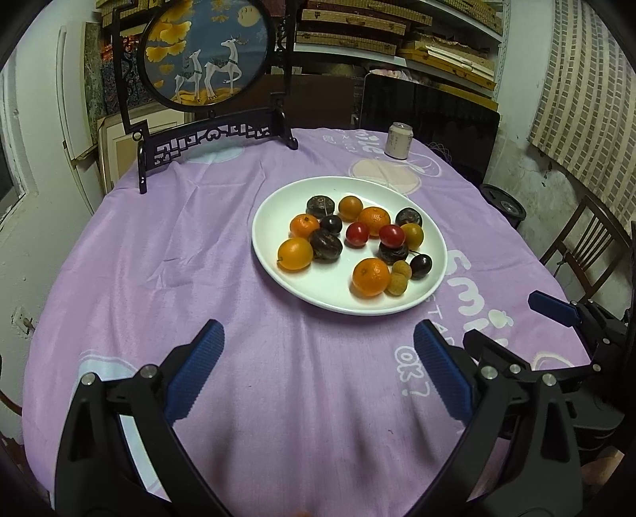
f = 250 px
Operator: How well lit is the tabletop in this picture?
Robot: Evenly and fairly brightly lit.
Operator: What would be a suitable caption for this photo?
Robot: A robot's grippers reach towards a plate of colourful fruit on a purple tablecloth.
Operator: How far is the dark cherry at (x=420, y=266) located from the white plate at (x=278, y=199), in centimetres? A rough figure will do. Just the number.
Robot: 21
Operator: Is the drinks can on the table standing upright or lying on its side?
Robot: The can is standing upright.
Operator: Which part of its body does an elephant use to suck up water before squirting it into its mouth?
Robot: An elephant uses its trunk.
